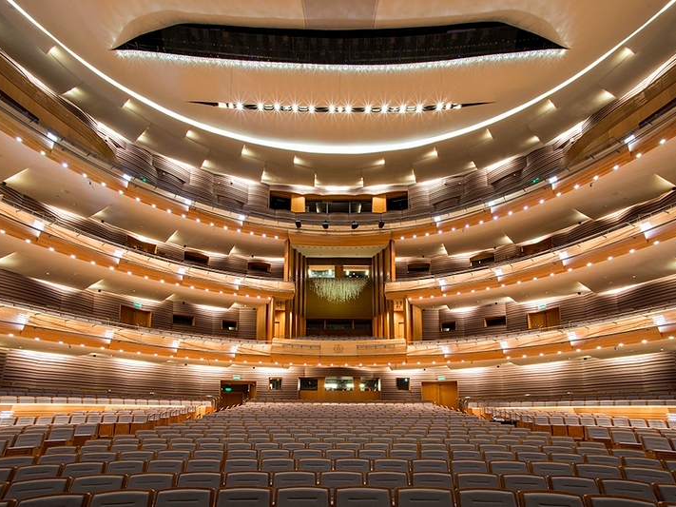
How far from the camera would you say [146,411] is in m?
12.2

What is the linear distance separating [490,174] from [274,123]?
466 inches

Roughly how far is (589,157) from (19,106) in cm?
2044

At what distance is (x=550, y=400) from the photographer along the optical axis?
16395 millimetres

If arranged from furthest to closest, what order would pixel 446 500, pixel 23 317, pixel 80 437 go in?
pixel 23 317, pixel 80 437, pixel 446 500

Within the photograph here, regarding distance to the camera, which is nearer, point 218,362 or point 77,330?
point 77,330

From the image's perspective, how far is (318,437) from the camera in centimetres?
712

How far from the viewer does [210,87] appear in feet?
62.0

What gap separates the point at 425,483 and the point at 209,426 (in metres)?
5.30

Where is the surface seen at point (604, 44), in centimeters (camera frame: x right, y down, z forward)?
(969, -761, 1640)

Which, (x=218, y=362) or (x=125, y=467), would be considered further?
(x=218, y=362)

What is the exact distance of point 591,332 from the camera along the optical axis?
51.5ft

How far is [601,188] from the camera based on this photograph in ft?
55.6

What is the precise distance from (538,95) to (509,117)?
159 centimetres

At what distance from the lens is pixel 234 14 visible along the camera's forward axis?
53.3ft

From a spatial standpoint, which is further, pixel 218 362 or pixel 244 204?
pixel 244 204

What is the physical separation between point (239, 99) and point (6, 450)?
16.5 m

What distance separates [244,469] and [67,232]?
563 inches

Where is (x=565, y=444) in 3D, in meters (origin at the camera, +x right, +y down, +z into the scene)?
(3.34, 2.81, 6.62)

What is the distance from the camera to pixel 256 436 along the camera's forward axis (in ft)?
23.5

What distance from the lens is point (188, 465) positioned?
4735mm

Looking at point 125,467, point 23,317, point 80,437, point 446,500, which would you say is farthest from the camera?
point 23,317

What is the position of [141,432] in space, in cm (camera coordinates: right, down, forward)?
(-339, 308, 781)
